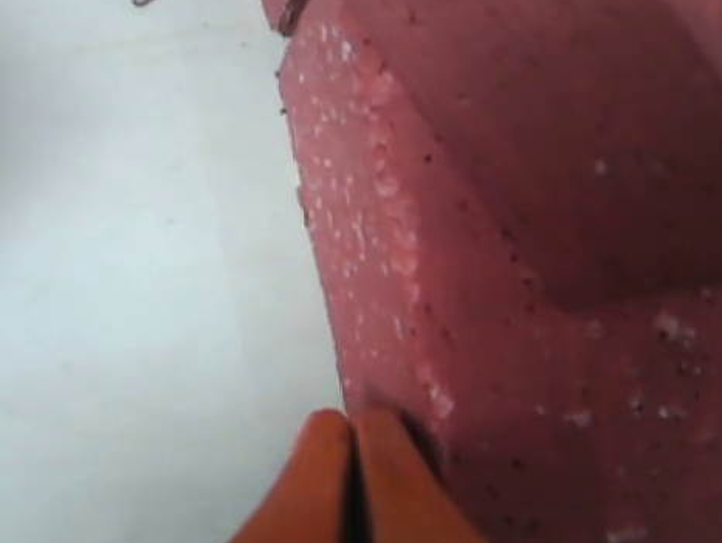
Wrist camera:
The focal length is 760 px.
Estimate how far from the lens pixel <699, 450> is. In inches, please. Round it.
4 in

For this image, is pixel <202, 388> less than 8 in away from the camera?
yes

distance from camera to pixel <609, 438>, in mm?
110 mm

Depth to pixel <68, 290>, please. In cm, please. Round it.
14 cm

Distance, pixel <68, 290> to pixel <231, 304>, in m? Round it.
0.03 m

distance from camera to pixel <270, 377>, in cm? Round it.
15 cm

